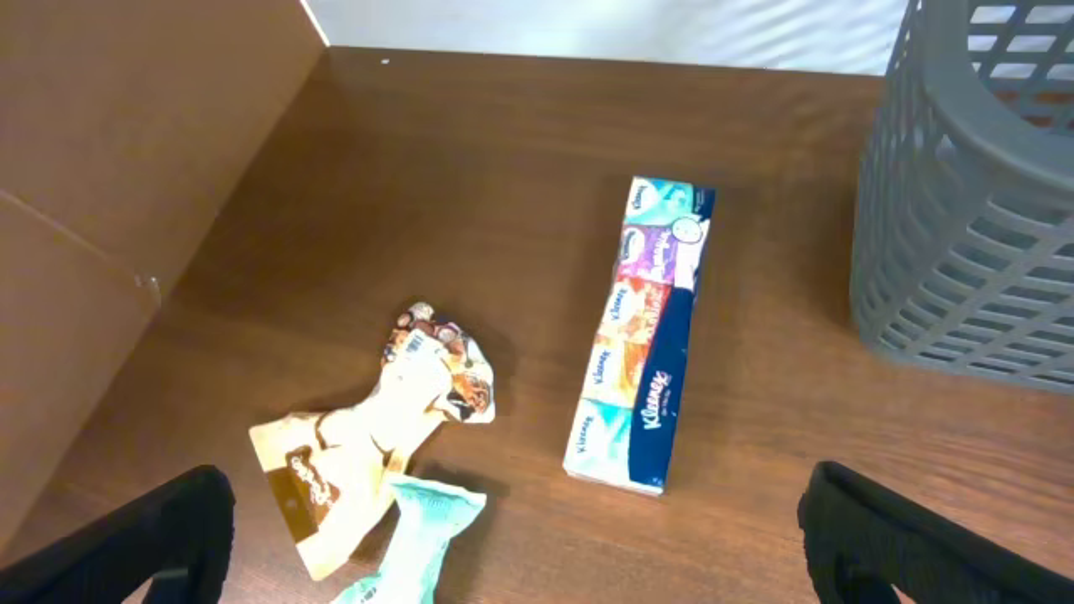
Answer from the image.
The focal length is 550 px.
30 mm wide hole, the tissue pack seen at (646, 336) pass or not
nope
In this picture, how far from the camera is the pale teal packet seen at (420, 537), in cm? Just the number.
42.0
